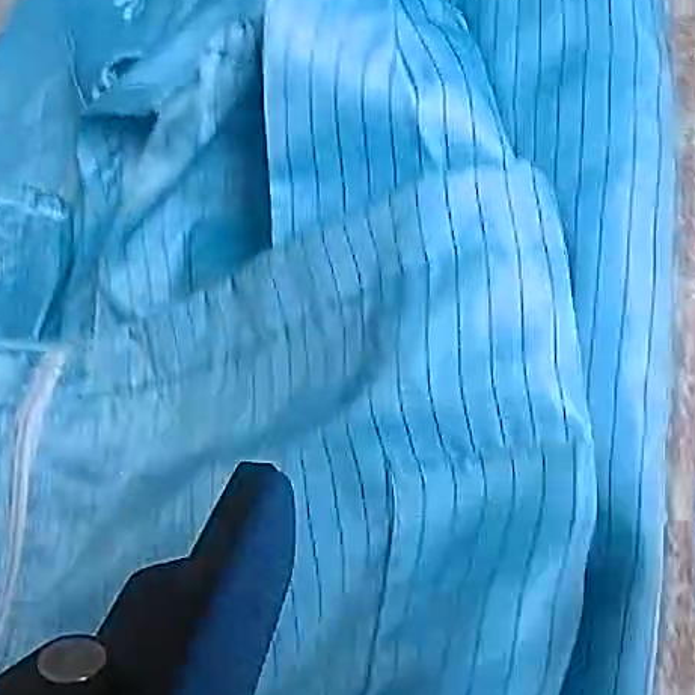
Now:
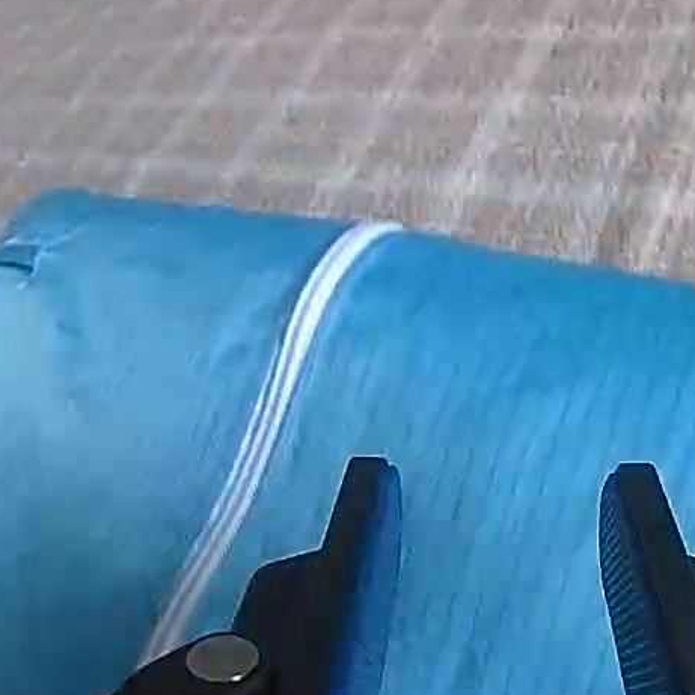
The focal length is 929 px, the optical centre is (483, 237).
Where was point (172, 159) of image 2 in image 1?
out of view
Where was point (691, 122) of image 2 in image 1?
hidden
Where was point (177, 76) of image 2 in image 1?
out of view
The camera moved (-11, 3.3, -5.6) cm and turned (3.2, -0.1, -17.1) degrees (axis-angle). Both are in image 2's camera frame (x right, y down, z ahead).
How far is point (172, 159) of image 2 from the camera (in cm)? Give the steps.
Match in image 1: out of view, so can't triangulate
Depth ≈ 39.2 cm
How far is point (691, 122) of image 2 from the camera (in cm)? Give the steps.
Match in image 1: hidden, so can't triangulate
Depth ≈ 30.5 cm
